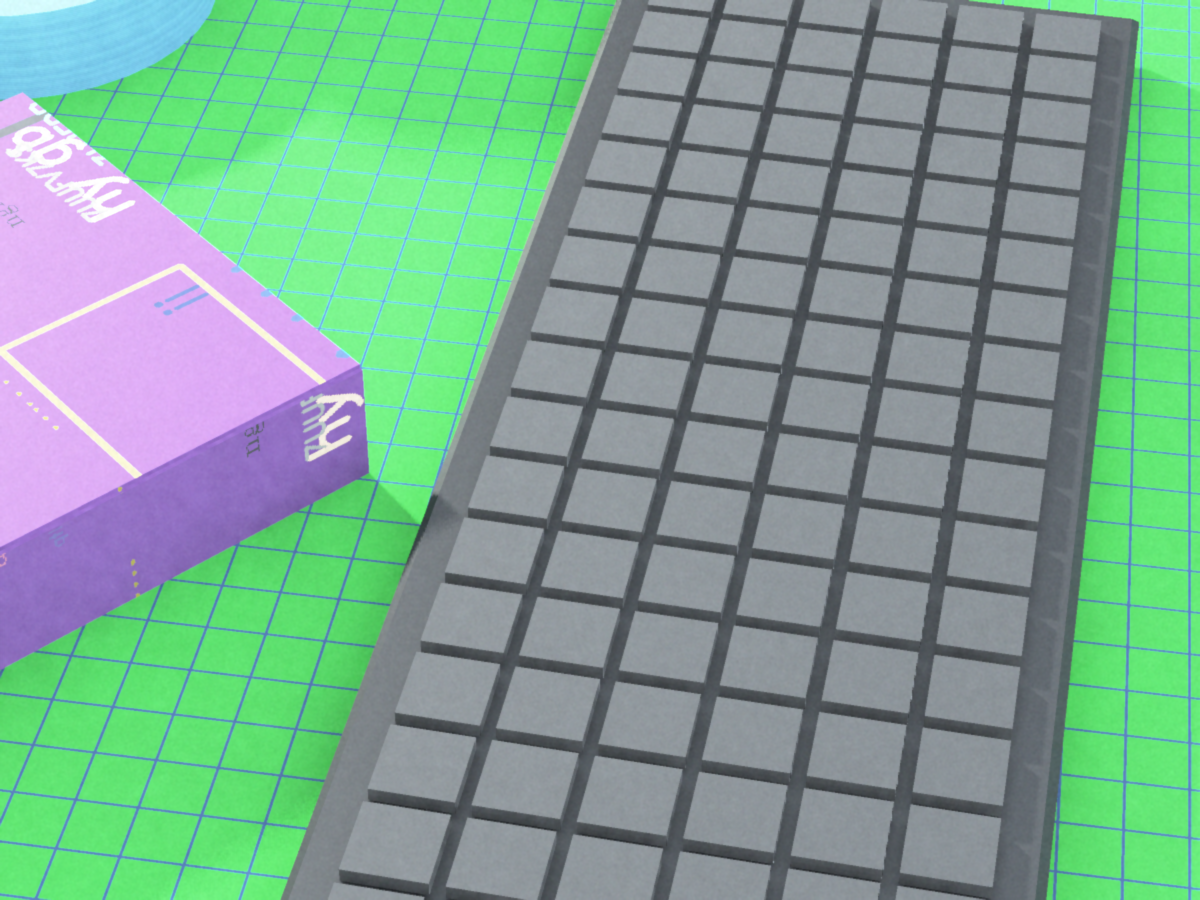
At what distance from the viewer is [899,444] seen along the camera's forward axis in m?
0.568

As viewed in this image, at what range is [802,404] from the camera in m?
0.575

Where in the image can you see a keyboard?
[763, 479]

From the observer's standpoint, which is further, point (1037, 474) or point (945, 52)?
point (945, 52)

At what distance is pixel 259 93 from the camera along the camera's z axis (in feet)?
2.268

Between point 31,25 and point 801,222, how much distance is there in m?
0.198

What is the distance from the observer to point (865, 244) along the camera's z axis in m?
0.617

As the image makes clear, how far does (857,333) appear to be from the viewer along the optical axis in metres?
0.593

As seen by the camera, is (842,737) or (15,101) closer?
(842,737)

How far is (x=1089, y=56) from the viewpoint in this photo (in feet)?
2.217

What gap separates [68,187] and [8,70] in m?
0.085

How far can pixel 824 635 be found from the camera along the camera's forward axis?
1.734 ft

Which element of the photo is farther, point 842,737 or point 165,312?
point 165,312

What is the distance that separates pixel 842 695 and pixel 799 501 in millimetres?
54

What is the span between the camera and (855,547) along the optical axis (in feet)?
1.780

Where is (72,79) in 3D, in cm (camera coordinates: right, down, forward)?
(-13.1, -9.2, 68.9)

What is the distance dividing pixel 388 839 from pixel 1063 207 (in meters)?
0.235

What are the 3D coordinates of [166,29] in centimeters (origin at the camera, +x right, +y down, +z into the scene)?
(-10.9, -10.6, 70.0)
